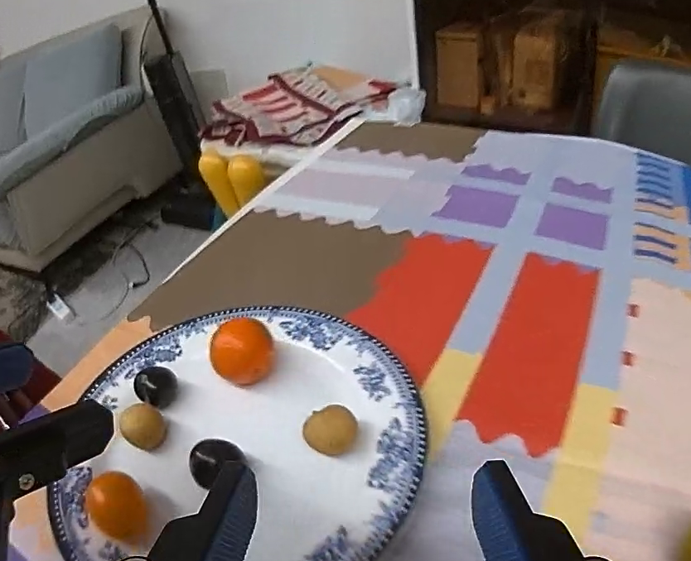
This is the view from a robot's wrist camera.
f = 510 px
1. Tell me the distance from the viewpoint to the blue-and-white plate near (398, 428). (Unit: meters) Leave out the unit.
0.257
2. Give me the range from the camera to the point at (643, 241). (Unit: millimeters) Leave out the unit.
384
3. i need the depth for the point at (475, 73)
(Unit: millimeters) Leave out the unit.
1230
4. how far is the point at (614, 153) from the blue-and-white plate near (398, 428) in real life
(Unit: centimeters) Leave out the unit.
45.7
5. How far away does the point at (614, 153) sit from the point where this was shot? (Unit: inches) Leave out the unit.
20.8
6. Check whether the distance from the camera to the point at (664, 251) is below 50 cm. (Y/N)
Y
